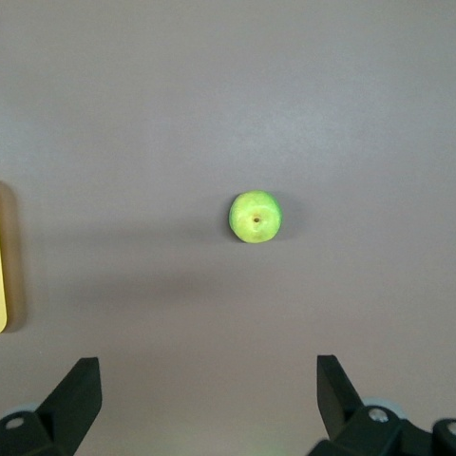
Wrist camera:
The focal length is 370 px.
alignment move for the apple? Use cm. Format: JSON Count right and up as positive. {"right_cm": 4.6, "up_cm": 3.8}
Approach-axis distance from fingertips to the apple, please. Use cm. Format: JSON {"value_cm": 38.2}
